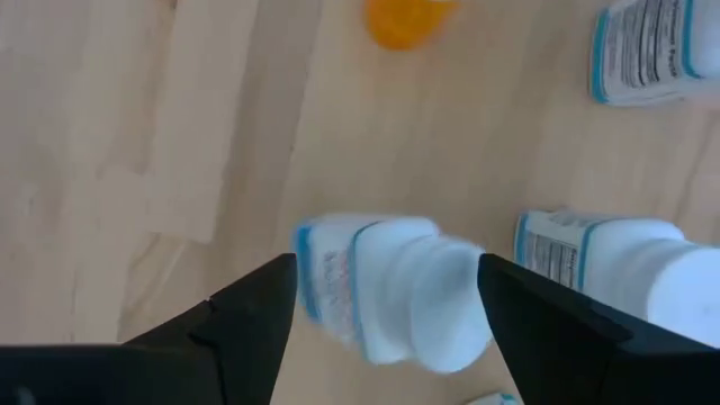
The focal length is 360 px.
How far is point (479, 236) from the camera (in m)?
0.195
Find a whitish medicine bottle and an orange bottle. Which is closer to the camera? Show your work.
Whitish medicine bottle: at (388, 282), depth ≈ 11.6 cm
Orange bottle: at (403, 20), depth ≈ 17.1 cm
Compare the depths: 11.6 < 17.1
Closer to the camera: whitish medicine bottle
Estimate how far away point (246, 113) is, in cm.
22.1
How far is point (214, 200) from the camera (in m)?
0.224
